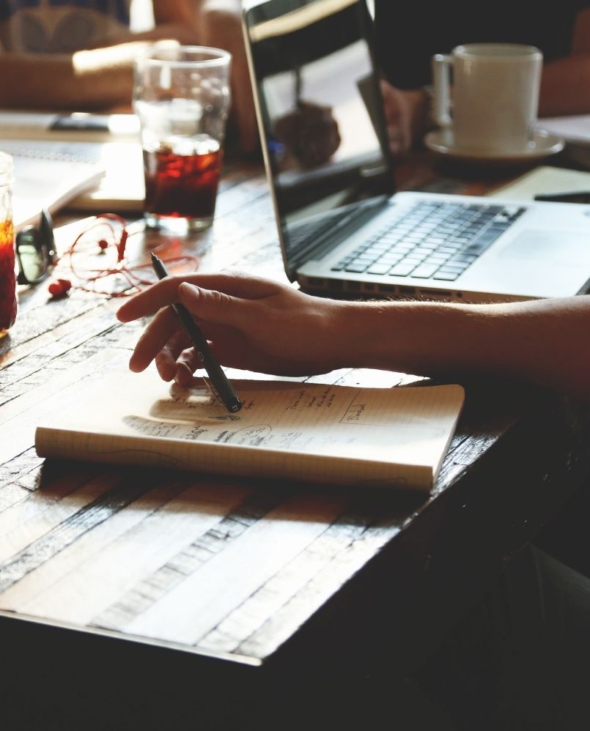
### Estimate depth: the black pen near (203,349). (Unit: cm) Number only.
79.5

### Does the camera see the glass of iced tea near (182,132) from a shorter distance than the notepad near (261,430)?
No.

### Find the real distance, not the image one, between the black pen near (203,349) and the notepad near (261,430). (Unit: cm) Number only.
6.8

